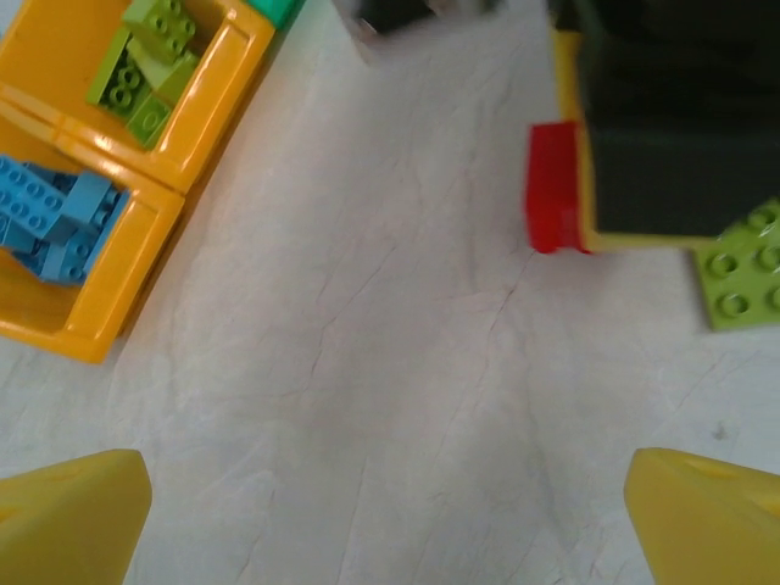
If someone at the camera is told to take the leftmost of the two, which do they pick, the green brick located at (737, 268) or the blue brick located at (31, 201)?

the blue brick

If the green brick located at (737, 268) tows the blue brick located at (31, 201) behind it, which way is the pair heading in the image, right or left?

right

If this scene were split into depth-ordered layers for compositing, would the layer for the blue brick located at (31, 201) sit above the layer for the green brick located at (737, 268)?

no

